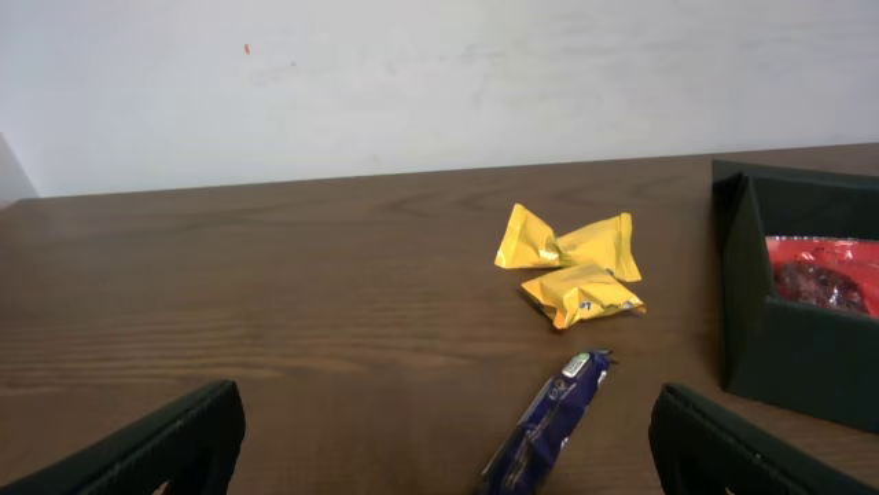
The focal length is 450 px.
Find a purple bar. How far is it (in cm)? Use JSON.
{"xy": [550, 426], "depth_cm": 23.1}
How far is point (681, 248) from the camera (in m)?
0.423
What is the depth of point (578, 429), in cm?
26.7
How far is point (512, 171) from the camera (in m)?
0.591
